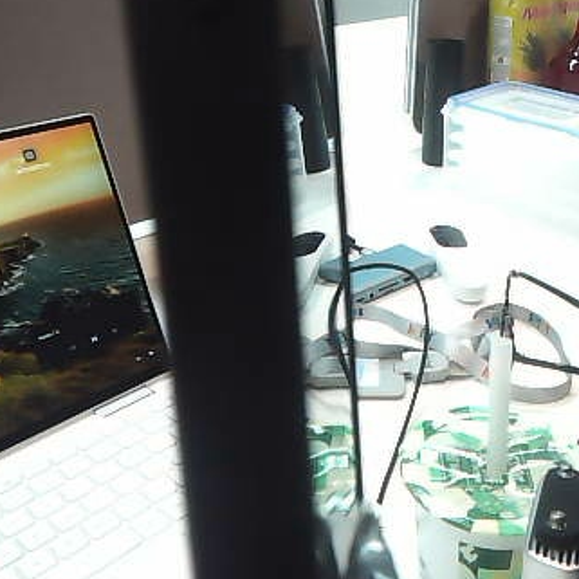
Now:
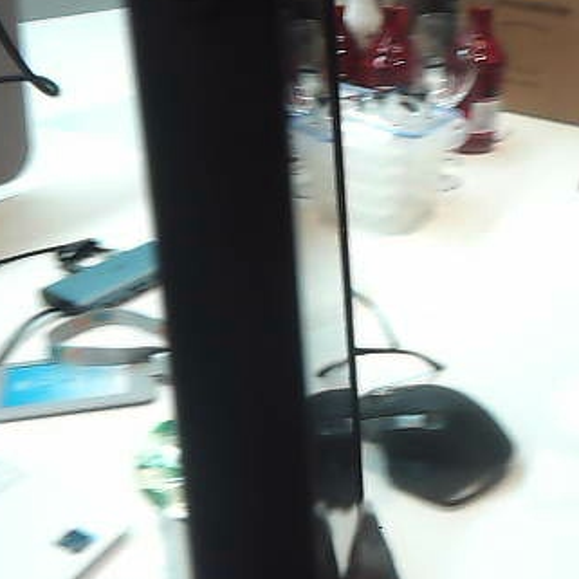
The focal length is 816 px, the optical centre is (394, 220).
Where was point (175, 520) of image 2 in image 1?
[440, 518]
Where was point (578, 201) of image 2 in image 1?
out of view
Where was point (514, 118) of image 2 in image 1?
out of view
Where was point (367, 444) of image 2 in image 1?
out of view
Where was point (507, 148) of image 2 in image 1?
out of view
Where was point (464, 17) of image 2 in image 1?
out of view
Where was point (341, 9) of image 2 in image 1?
out of view
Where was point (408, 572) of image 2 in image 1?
out of view
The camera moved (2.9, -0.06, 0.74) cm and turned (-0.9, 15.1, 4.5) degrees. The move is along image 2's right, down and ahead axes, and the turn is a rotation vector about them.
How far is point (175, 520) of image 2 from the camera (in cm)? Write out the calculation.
In image 1: (440, 518)
Lens distortion: small
With the camera's turn undone = (440, 518) rotated by (0.9, -15.1, -4.5) degrees = (246, 512)
Disparity in x = 246 - 175 = 71 px
Pixels from centre = 246 - 394 = -148 px
Depth = (focal length × move right - pixels from centre × move ahead) / disparity = (816 × 2.9 - (-148) × 0.74) / 71 = (2366.4 - (-109.52)) / 71 = 2475.92 / 71 = 34.9 cm
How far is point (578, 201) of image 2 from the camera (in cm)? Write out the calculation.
In image 1: out of view, so can't triangulate
Depth ≈ 100.0 cm
